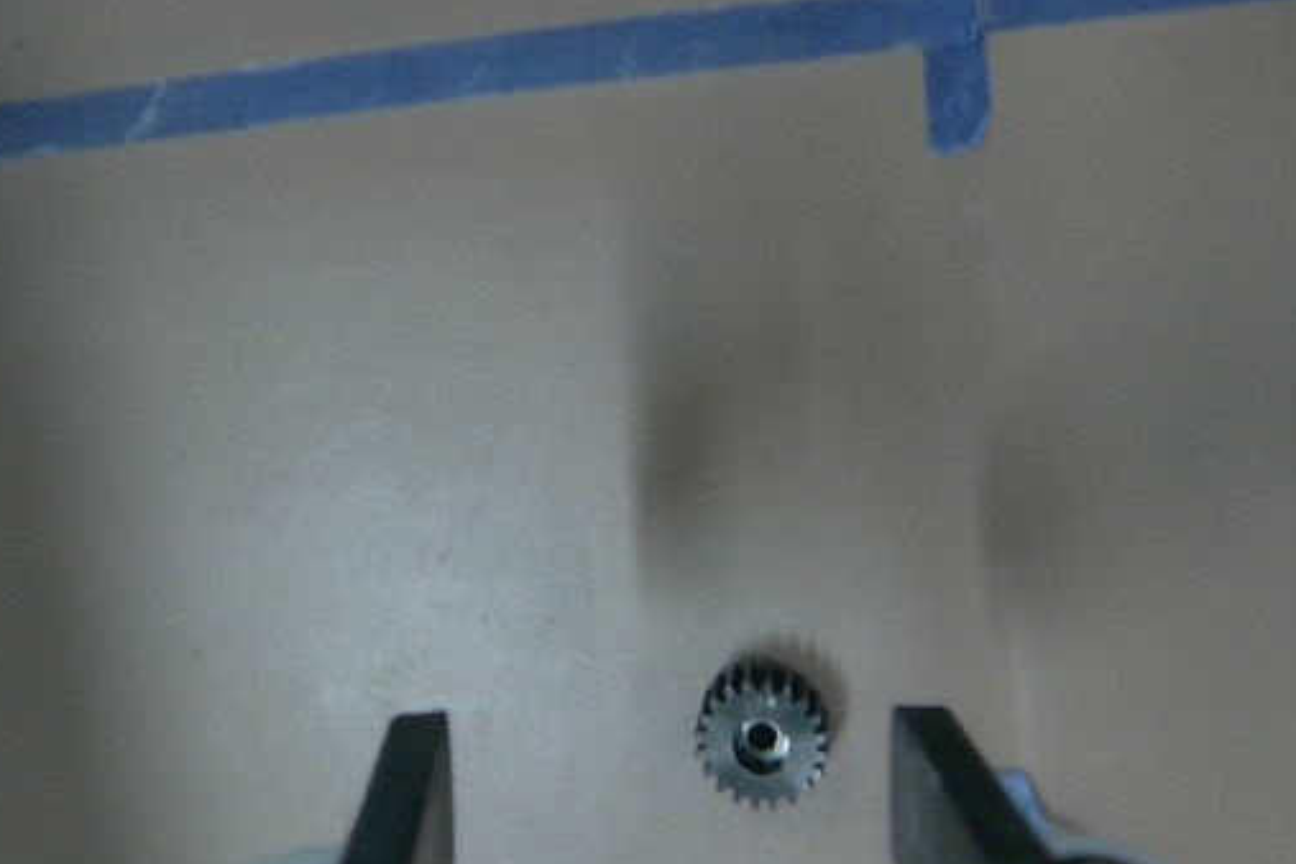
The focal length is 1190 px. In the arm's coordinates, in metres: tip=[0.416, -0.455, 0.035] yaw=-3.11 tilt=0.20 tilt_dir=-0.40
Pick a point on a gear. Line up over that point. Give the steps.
Gear: at (765, 724)
Going straight down, the gripper lands at: (697, 668)
Offset right in the picture ~ 0.012 m
Offset up in the picture ~ -0.009 m
Picture right, in the arm's axes = (cos(yaw), sin(yaw)) = (cos(-3.11), sin(-3.11)) = (-1.000, -0.032)
Picture up, in the arm's axes = (-sin(yaw), cos(yaw)) = (0.032, -1.000)
Move = offset right * picture right + offset up * picture up = 0.012 * (-1.000, -0.032) + (-0.009) * (0.032, -1.000) = (-0.012, 0.009) m
Goal = tip + move = (0.416, -0.455) + (-0.012, 0.009) = (0.404, -0.446) m
Distance to move = sqrt((-0.012)**2 + 0.009**2) = 0.015 m
Lined up before moving (within 0.02 m)? 0.015 < 0.02, so yes
